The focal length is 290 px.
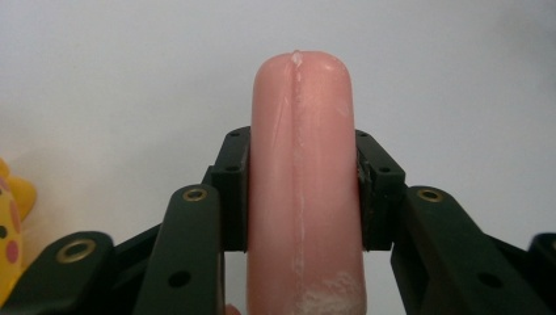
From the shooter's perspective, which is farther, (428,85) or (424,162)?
(428,85)

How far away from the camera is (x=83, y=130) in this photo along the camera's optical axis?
7.70 inches

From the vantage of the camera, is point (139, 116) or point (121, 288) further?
point (139, 116)

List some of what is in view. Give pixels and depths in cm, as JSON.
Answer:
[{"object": "pink sausage-shaped toy", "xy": [302, 177], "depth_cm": 7.9}]

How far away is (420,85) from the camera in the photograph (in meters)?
0.24

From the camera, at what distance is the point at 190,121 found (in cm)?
20.7

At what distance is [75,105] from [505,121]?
1.107 ft

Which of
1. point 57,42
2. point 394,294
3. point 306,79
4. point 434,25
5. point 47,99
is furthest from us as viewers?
point 434,25

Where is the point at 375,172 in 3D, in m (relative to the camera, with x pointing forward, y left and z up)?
(0.078, -0.027, -0.004)

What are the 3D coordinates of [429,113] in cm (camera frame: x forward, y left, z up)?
(23.1, -12.3, 3.6)

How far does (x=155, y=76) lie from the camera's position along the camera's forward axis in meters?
0.22

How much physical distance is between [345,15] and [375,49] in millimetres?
46

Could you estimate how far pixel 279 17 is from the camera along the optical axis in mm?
258

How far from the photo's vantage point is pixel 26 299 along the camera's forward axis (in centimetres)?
4.7

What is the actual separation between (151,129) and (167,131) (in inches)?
0.44

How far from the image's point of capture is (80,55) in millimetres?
220

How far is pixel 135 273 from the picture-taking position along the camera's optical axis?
0.06 metres
